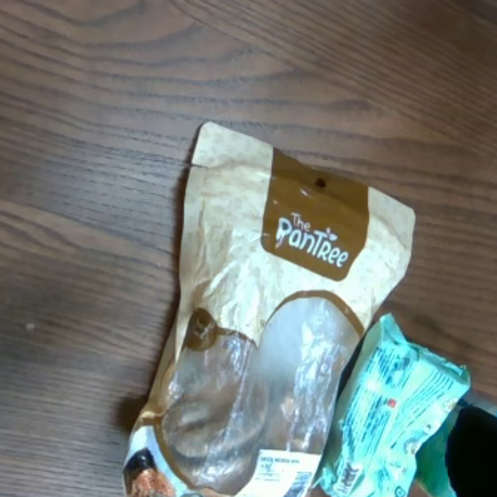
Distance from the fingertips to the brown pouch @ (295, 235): 0.181 metres.
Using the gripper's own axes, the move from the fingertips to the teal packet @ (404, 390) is 0.122 metres right, 0.132 metres down and 0.160 metres forward.
